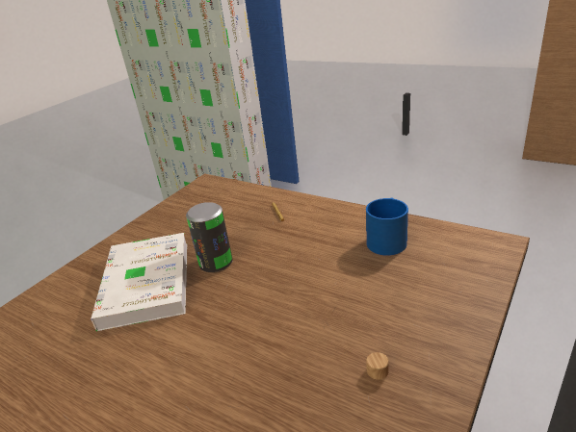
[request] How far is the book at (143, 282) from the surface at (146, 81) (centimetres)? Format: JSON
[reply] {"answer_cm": 180.2}
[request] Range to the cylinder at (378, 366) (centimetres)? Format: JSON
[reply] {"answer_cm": 62.6}
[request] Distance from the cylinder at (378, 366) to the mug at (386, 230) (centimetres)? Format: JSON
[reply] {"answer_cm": 28.5}
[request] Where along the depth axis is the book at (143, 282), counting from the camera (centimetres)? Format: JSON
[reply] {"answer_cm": 83.2}
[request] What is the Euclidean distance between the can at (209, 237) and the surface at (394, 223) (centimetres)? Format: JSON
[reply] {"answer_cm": 33.4}
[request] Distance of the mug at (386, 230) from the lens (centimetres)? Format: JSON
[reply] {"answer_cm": 84.1}
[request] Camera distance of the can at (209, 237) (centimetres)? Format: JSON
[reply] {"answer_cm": 83.5}
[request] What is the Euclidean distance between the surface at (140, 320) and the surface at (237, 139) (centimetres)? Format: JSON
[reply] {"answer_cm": 155.6}
